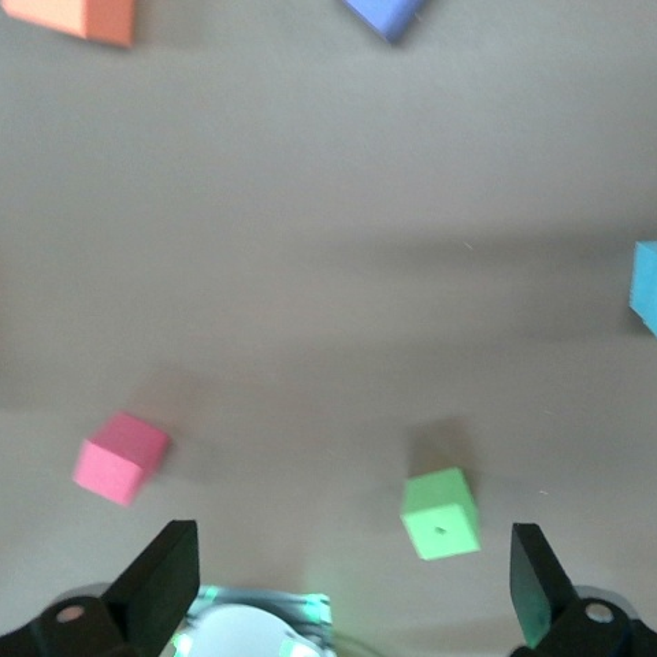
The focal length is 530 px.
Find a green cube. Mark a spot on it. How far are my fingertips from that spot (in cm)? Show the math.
Where the fingertips would meet: pixel (357, 535), depth ~ 16.4 cm
Green cube: pixel (438, 513), depth ~ 51.5 cm
Forward = object depth - fingertip depth = 51.5 - 16.4 = 35.1 cm
Right of the fingertips ~ 5.7 cm
Down from the fingertips ~ 11.2 cm
Total distance = sqrt(forward**2 + right**2 + down**2) = sqrt(35.1**2 + 5.7**2 + 11.2**2) = 37.3 cm
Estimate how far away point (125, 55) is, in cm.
44.6
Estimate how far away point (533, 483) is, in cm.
55.9
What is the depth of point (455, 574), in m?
0.61
